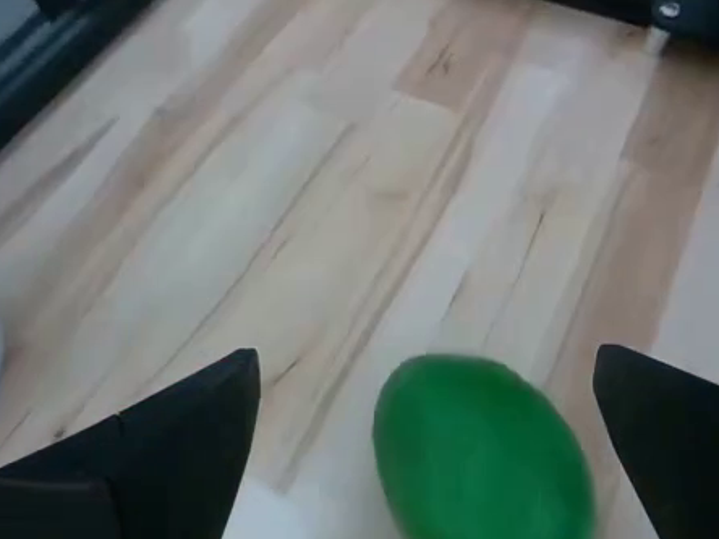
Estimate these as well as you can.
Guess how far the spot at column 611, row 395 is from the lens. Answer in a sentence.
The estimated depth of the spot at column 611, row 395 from the camera is 98 millimeters.
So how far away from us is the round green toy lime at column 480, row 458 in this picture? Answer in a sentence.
The round green toy lime at column 480, row 458 lies at roughly 155 millimeters from the camera.
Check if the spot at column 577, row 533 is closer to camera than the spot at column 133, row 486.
No.
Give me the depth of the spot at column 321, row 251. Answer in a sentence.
The range from the camera to the spot at column 321, row 251 is 262 millimeters.
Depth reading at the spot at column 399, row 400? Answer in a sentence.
The spot at column 399, row 400 appears at a camera distance of 174 millimeters.
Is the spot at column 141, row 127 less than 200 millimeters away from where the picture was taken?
No.
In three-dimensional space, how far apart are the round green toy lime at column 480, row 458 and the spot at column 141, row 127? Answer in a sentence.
As the crow flies, the round green toy lime at column 480, row 458 to the spot at column 141, row 127 is 266 millimeters.
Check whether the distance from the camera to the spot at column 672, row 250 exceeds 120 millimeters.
Yes.
